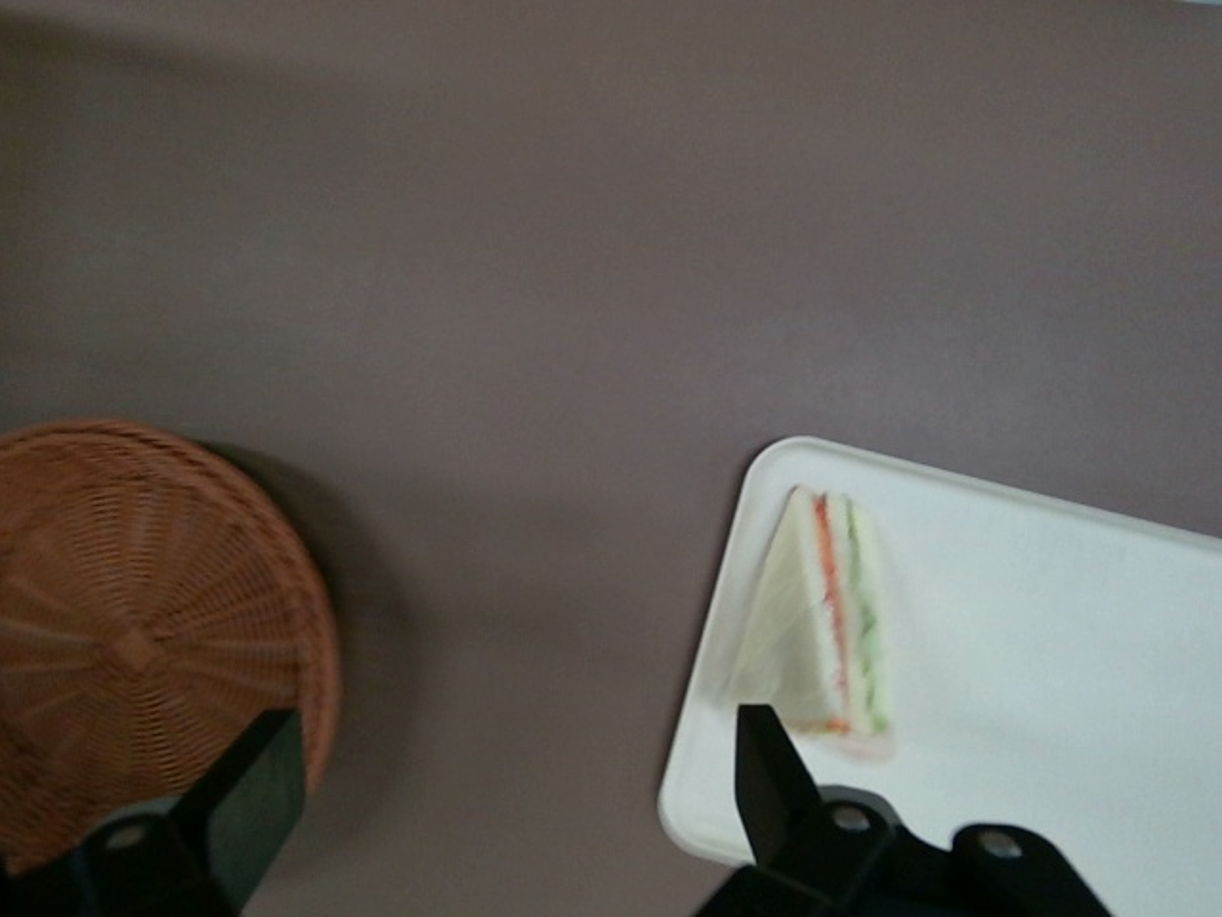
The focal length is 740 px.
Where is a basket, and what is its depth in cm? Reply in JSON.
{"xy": [134, 631], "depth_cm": 47.4}
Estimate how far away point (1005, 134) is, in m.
0.432
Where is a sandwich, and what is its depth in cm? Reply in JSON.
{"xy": [825, 621], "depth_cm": 44.8}
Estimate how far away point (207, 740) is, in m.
0.473
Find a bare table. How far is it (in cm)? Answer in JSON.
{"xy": [573, 249], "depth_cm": 45.3}
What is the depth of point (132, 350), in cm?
47.6
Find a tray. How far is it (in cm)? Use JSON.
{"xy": [1070, 650], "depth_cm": 43.9}
